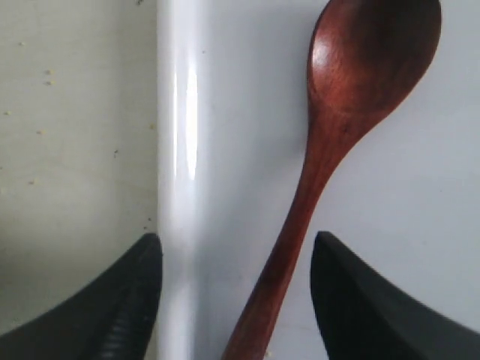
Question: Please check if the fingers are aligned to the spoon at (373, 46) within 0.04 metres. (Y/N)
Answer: N.

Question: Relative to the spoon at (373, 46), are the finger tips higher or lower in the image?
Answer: Lower.

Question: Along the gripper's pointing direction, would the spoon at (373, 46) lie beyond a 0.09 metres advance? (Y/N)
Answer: N.

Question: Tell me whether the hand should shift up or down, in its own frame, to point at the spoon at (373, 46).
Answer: Up.

